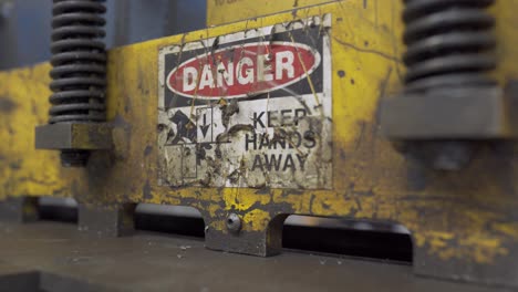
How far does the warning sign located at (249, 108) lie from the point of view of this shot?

49 centimeters.

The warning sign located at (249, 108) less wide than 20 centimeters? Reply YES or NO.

YES.

